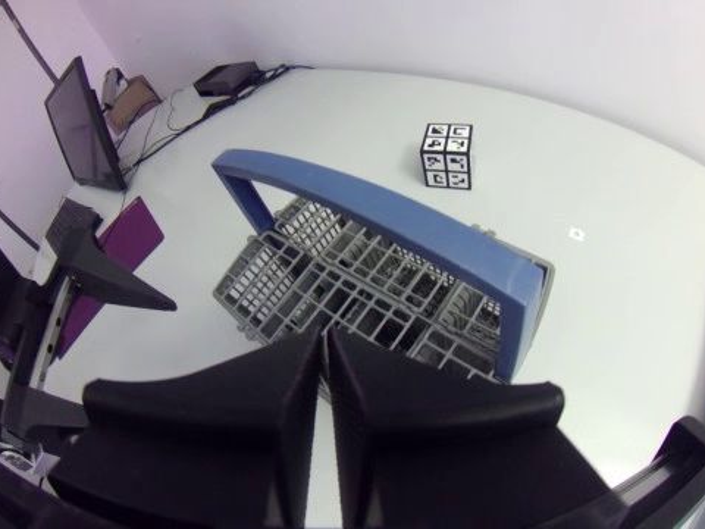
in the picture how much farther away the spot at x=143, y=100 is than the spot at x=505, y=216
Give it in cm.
125.0 cm
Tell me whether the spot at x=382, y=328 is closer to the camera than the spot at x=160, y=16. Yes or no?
yes
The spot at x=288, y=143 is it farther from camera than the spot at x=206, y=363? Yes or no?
yes
